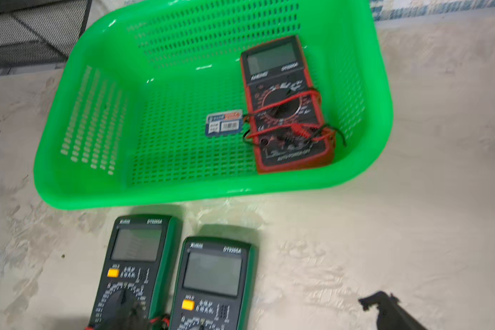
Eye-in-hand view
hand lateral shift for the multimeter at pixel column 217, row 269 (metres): left 0.047
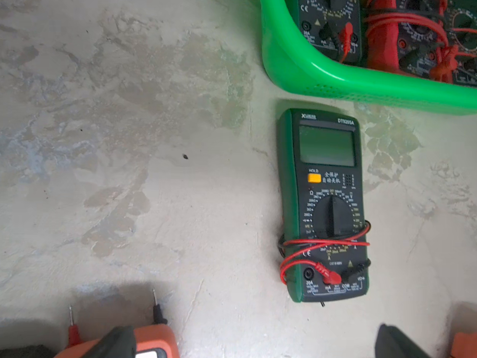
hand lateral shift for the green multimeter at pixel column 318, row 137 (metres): right 0.057
